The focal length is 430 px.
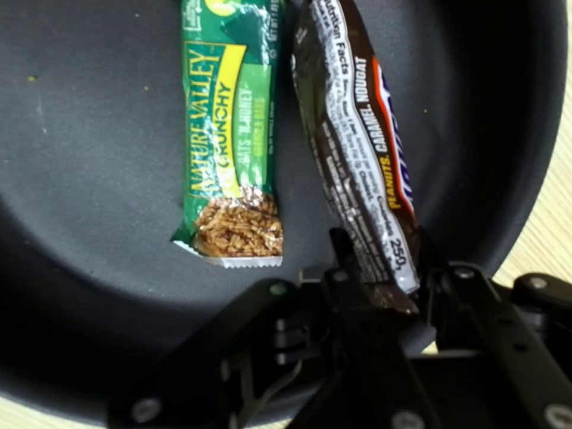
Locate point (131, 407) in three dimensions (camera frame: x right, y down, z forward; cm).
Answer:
(-2.9, 3.6, 8.3)

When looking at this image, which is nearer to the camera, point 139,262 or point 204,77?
point 204,77

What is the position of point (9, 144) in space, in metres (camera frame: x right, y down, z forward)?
(-0.128, -0.032, 0.205)

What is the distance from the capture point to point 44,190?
215 millimetres

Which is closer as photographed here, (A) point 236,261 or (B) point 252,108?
(B) point 252,108

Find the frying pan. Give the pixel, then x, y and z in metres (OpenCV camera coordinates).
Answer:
(92,148), at (-0.092, -0.031, 0.210)

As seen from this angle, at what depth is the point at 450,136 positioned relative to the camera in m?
0.215

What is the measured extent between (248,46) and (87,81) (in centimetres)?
7.8

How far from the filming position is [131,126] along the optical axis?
0.683 feet

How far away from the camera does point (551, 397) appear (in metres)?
0.072

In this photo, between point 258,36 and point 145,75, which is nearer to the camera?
point 258,36

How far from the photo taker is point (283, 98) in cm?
21.0

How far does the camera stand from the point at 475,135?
20.5cm

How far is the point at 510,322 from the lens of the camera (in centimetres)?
9.5

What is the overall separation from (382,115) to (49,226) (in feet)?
0.571

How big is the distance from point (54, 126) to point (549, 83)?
21.3 centimetres

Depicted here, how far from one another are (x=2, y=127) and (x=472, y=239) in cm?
22.3

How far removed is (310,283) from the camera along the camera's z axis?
5.07 inches
